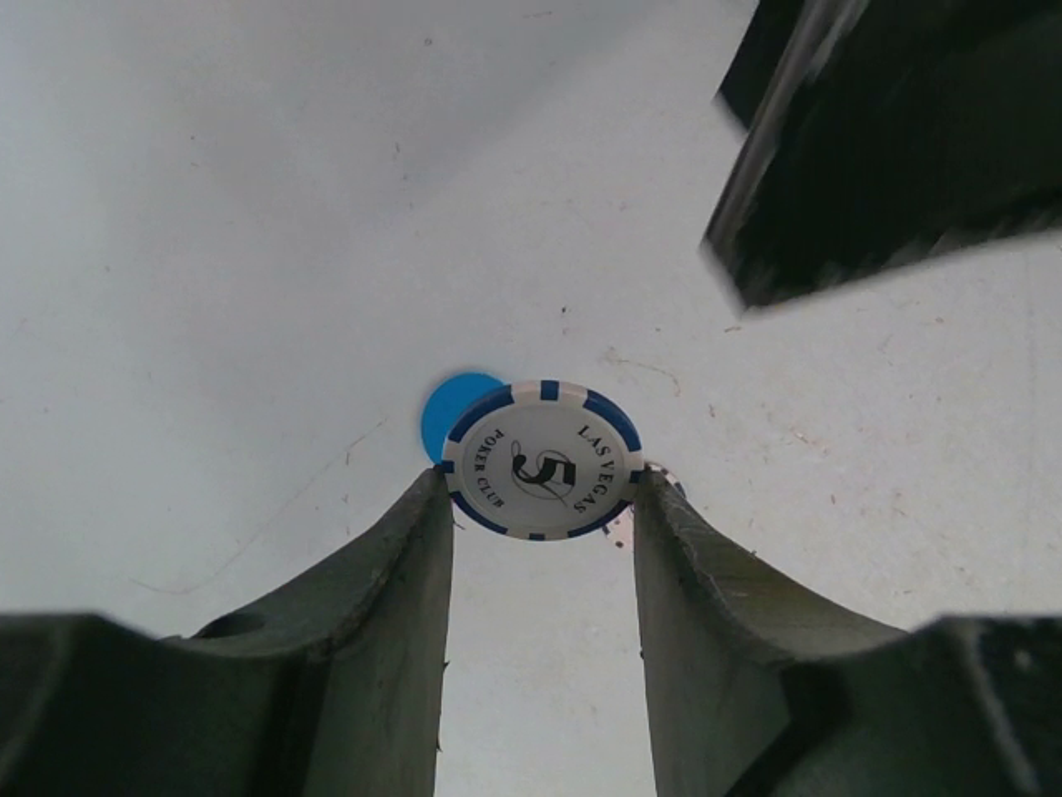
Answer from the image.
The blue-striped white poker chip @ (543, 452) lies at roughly 13.9 centimeters from the camera.
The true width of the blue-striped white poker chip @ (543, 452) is 3.9 centimeters.
